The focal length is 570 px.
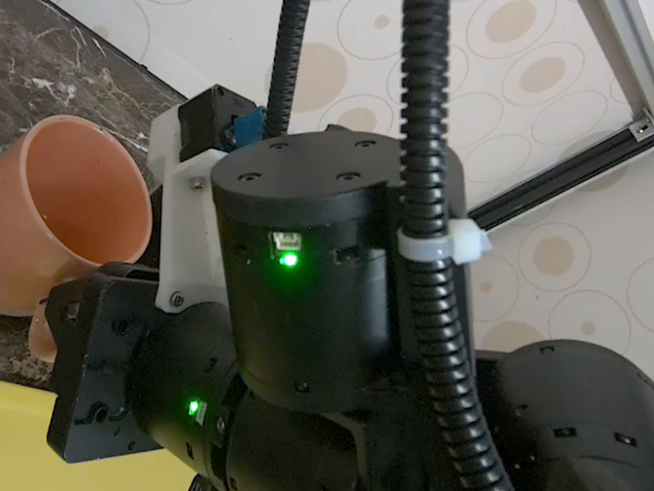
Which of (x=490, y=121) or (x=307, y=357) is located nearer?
(x=307, y=357)

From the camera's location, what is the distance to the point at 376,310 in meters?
0.15

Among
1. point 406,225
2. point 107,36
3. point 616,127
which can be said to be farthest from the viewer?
point 616,127

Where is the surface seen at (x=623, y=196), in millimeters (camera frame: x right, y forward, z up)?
(434, 887, 73)

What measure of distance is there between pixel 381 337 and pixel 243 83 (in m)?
0.57

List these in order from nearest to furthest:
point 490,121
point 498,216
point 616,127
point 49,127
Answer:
point 49,127, point 490,121, point 616,127, point 498,216

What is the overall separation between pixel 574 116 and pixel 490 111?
0.440ft

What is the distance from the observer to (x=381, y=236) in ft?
0.48

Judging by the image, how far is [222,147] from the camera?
237 millimetres

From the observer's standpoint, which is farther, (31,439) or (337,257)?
(31,439)

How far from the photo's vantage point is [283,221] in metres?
0.14

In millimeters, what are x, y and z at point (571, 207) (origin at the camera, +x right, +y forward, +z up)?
(376, 925, 62)

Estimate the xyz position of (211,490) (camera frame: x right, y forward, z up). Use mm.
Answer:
(-44, 217, -83)

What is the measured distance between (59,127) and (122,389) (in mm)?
168

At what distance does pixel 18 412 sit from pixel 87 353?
0.502ft

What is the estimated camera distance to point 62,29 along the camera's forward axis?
48.7cm

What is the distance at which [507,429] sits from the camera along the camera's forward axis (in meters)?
0.18

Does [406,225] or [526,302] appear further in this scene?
[526,302]

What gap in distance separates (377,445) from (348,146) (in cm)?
7.9

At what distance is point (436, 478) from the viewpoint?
170 mm

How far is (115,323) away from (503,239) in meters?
0.84

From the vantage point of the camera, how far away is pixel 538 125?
845 millimetres

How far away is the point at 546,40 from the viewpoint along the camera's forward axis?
0.71 m
